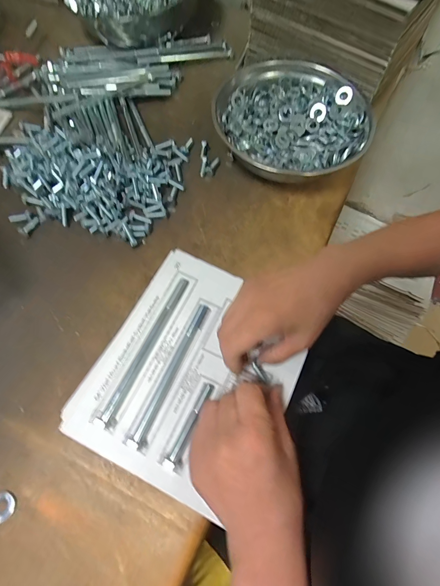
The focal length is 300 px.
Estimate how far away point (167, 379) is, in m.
0.303
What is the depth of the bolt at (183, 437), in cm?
29.0
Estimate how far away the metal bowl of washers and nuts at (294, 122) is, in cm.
43.1
